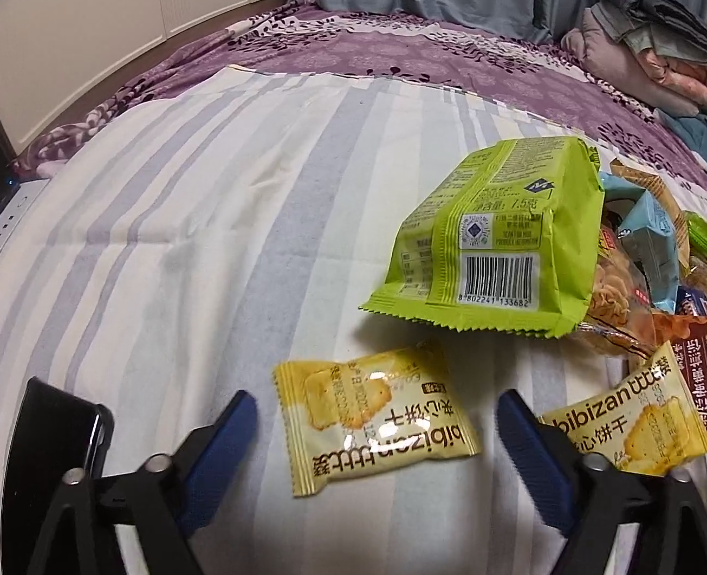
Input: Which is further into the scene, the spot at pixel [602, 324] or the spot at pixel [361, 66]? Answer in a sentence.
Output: The spot at pixel [361, 66] is further.
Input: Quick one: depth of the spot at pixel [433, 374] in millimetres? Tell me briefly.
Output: Roughly 128 mm.
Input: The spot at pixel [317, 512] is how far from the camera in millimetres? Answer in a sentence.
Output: It's 101 mm away.
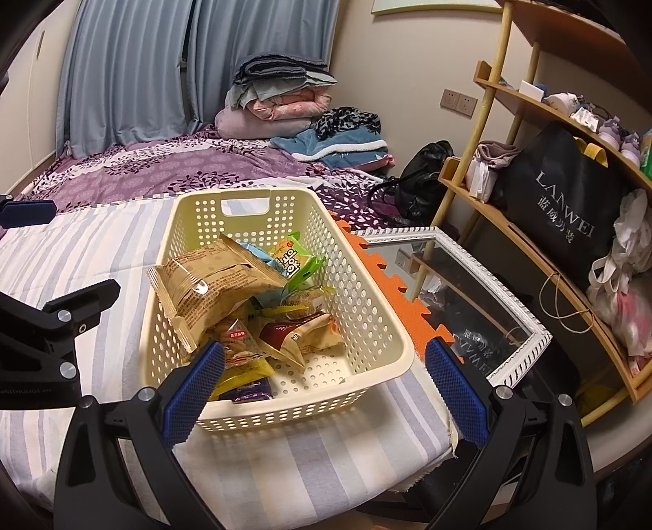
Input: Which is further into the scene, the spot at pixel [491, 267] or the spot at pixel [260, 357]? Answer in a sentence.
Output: The spot at pixel [491, 267] is further.
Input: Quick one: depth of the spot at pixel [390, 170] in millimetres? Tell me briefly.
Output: Roughly 1184 mm.
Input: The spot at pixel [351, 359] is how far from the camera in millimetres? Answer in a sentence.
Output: It's 253 mm away.
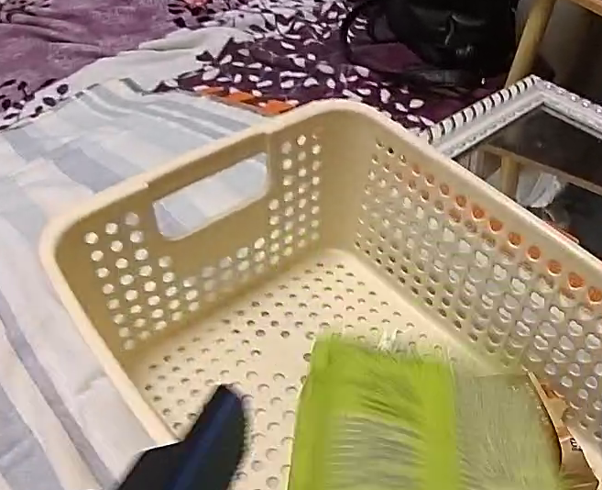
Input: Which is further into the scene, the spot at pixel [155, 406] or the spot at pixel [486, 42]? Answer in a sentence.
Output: The spot at pixel [486, 42] is further.
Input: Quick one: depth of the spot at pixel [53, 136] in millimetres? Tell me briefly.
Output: Roughly 620 mm.
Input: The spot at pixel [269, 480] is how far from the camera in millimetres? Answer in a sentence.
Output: It's 261 mm away.
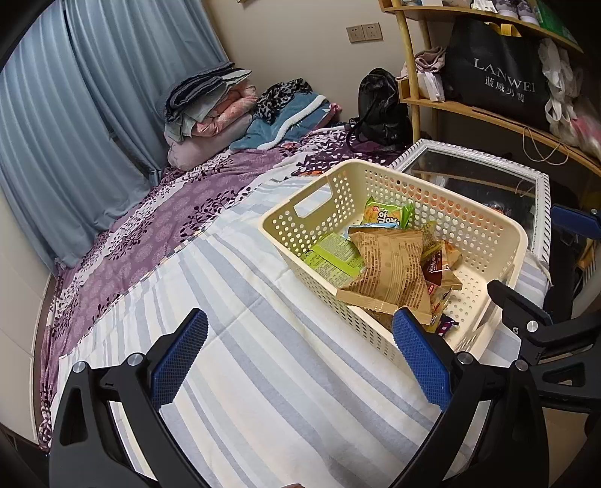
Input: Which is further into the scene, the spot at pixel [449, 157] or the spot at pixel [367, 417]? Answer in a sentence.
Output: The spot at pixel [449, 157] is further.
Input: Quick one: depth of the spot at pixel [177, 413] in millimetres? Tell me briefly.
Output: Roughly 235 mm.
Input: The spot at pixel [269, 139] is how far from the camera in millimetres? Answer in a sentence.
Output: It's 1122 mm away.
